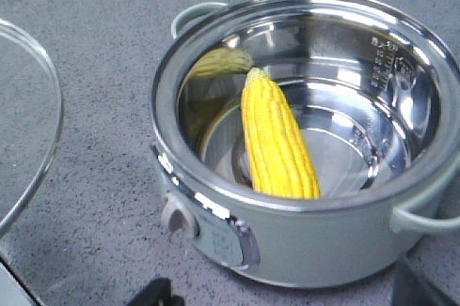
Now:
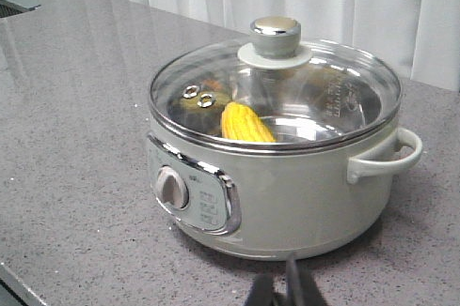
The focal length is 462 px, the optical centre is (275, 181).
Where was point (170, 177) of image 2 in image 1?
[177, 212]
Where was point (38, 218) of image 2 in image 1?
[43, 202]
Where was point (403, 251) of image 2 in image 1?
[445, 271]
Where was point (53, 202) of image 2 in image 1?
[58, 180]
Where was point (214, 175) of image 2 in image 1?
[227, 221]
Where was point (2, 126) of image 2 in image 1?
out of view
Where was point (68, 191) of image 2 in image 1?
[74, 165]
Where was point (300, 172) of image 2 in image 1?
[332, 227]
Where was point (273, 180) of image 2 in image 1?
[298, 234]
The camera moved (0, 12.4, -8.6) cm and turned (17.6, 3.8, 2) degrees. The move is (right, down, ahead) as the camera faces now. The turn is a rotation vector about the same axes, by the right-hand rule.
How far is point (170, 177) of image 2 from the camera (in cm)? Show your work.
Match in image 1: (177, 212)
Lens distortion: small
Corrected for the turn = (177, 212) rotated by (-17.6, -3.8, -2) degrees = (140, 369)
Shift in y = 369 - 177 = 192 px
Pixels from centre = 369 - 181 = 188 px
Depth = (focal length · move down - pixels from centre · move ahead) / shift = (462 · 12.4 - 188 · (-8.6)) / 192 = (5728.8 - (-1616.8)) / 192 = 7345.6 / 192 = 38.3 cm
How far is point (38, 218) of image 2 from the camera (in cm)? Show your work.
Match in image 1: (43, 202)
Lens distortion: small
Corrected for the turn = (43, 202) rotated by (-17.6, -3.8, -2) degrees = (-11, 365)
Shift in y = 365 - 218 = 147 px
Pixels from centre = 365 - 181 = 184 px
Depth = (focal length · move down - pixels from centre · move ahead) / shift = (462 · 12.4 - 184 · (-8.6)) / 147 = (5728.8 - (-1582.4)) / 147 = 7311.2 / 147 = 49.7 cm
